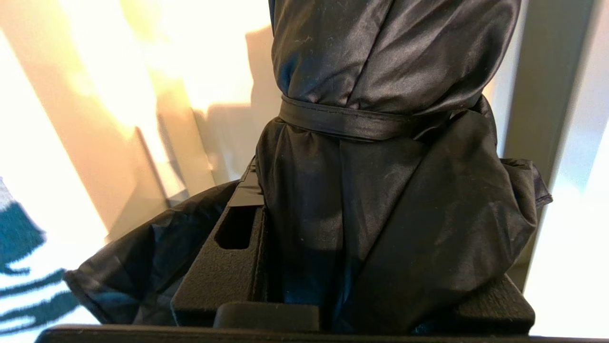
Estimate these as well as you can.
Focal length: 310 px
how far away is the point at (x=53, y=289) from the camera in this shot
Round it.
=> 23 in
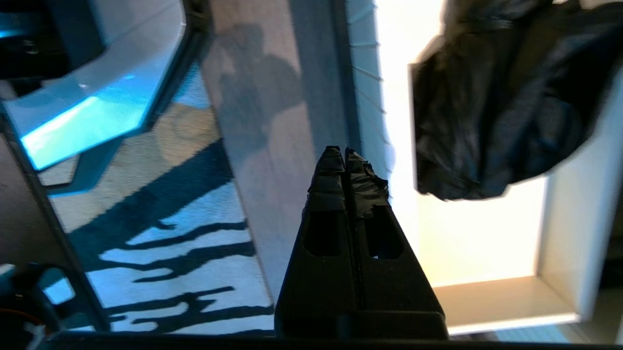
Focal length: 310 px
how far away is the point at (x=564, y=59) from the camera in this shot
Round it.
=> 8 in
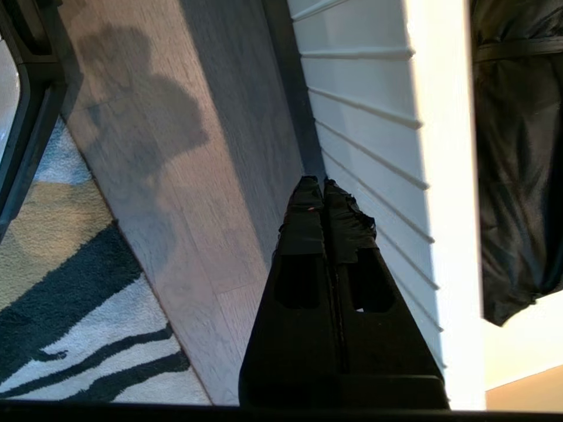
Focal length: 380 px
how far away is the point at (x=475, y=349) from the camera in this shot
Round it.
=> 6 in
